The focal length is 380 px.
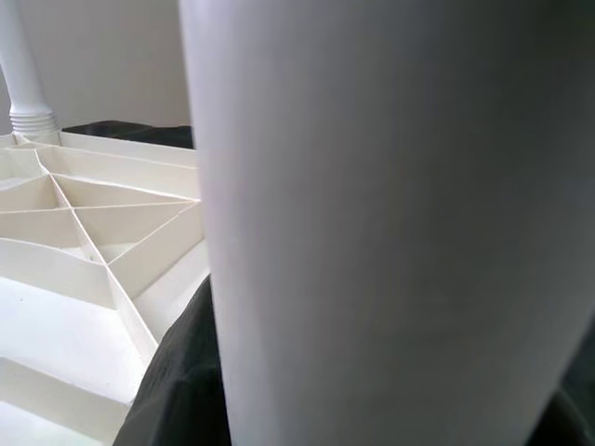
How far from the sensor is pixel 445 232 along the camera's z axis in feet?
0.157

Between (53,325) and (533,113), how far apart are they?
0.827 ft

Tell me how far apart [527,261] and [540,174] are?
0.012 meters

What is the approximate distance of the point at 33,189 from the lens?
0.338 m

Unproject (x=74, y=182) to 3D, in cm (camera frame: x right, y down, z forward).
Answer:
(-20.5, -3.1, 34.5)

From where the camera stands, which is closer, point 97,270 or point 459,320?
point 459,320

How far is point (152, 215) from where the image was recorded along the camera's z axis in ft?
1.022

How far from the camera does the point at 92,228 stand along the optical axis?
29.1 centimetres

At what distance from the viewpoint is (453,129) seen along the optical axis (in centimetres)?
4.3

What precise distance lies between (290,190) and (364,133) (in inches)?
0.45

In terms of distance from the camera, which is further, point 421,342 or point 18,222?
point 18,222

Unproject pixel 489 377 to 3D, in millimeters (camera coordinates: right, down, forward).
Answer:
(29, 24, 57)

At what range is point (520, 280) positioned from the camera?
51 millimetres

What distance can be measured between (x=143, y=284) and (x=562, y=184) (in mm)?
247

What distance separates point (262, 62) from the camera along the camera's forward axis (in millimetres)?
43

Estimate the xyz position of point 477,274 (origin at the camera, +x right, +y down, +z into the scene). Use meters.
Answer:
(0.024, 0.008, 0.050)

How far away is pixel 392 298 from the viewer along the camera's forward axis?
5.2 centimetres

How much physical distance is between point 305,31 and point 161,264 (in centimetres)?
25.2

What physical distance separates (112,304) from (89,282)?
0.021 metres

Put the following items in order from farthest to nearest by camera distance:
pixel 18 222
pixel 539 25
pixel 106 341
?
pixel 18 222, pixel 106 341, pixel 539 25

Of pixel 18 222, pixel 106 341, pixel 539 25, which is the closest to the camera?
pixel 539 25

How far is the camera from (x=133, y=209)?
309 mm

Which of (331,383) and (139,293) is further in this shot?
(139,293)
